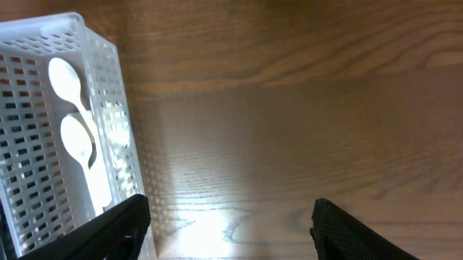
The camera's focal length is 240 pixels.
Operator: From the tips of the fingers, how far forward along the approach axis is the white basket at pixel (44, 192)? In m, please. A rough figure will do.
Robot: Looks like 0.16 meters.
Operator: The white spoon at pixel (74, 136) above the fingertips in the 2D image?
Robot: Yes.
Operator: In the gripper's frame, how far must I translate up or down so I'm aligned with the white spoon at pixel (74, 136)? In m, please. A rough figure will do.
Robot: Move 0.07 meters down.
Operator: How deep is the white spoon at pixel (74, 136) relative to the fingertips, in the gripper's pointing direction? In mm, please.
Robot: About 205 millimeters, forward only.
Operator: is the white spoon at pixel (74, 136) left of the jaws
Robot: yes
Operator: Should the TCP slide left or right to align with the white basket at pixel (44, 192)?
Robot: The answer is left.
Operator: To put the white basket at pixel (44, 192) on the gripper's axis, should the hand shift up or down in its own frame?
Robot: Shift down.
